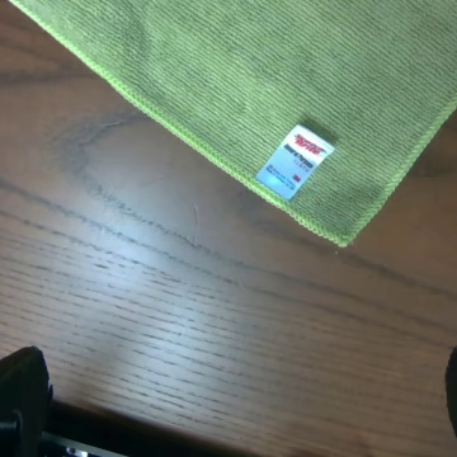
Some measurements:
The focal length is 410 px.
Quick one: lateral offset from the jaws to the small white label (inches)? Right 1 inch
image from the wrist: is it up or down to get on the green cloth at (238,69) Up
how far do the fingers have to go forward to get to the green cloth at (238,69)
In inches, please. 6 inches
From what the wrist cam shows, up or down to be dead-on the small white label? Up
